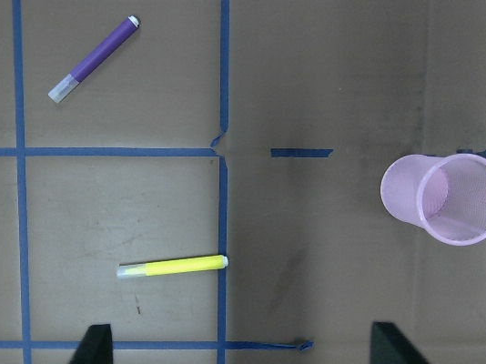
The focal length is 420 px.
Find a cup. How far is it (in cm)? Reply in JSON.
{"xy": [448, 195], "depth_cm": 49.8}
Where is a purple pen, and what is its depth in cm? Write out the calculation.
Location: (130, 25)
Edges: (52, 98), (137, 18)
Apparent span = sqrt((137 - 52)^2 + (98 - 18)^2) = 117 px
Real span ≈ 13.4 cm
Depth = focal length * real span / apparent span = 420 * 13.4 / 117 = 48.1 cm
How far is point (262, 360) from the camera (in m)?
0.523
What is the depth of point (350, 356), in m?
0.524
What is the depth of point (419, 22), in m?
0.490
